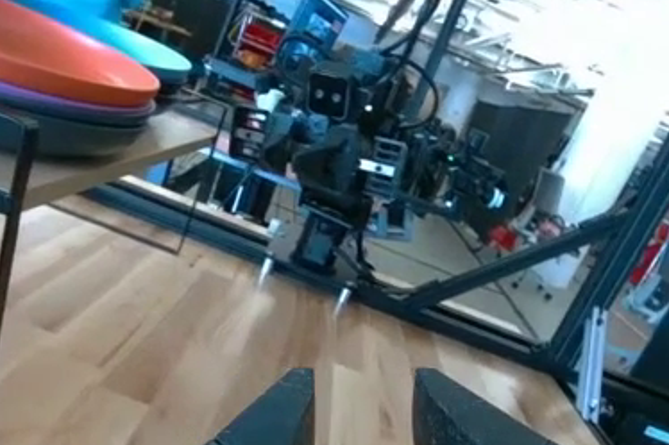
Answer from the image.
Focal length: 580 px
Getting the fingertips onto the purple plate at (9, 90) requires moving 17.4 centimeters left, 5.3 centimeters up and 22.5 centimeters forward.
